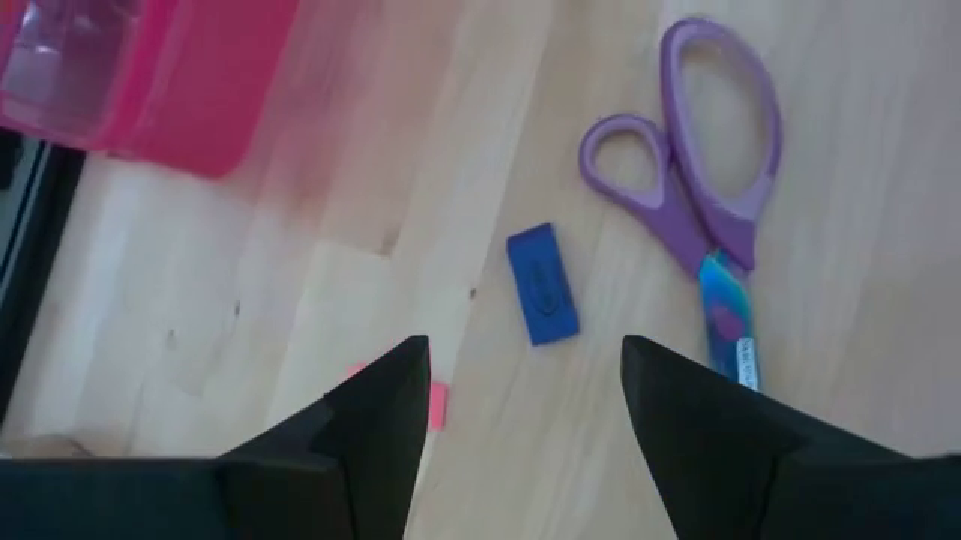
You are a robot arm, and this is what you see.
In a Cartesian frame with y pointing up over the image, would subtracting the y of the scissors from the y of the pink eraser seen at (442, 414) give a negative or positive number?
Negative.
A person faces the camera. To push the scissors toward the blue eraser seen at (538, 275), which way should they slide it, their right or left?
Right.
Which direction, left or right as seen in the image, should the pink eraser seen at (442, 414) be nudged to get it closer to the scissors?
Right.
